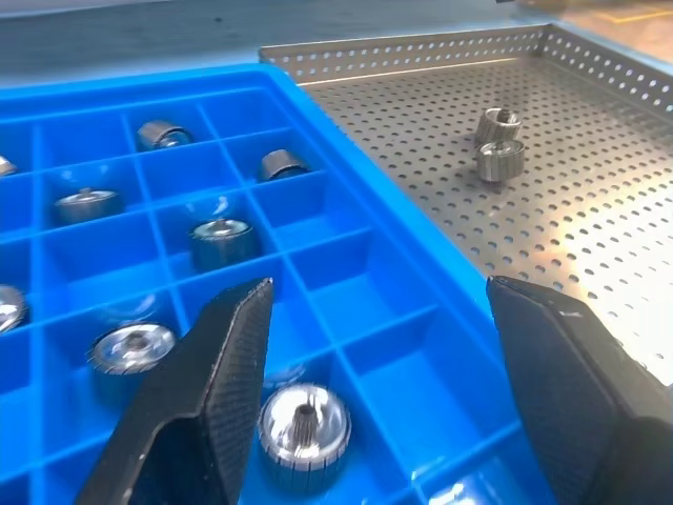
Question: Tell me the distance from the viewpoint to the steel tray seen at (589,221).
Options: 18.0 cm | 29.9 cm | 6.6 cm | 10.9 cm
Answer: 29.9 cm

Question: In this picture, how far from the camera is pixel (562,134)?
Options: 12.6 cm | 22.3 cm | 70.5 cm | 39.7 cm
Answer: 39.7 cm

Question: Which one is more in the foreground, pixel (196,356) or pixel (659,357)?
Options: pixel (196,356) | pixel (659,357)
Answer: pixel (196,356)

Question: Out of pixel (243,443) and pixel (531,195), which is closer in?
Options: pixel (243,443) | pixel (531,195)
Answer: pixel (243,443)

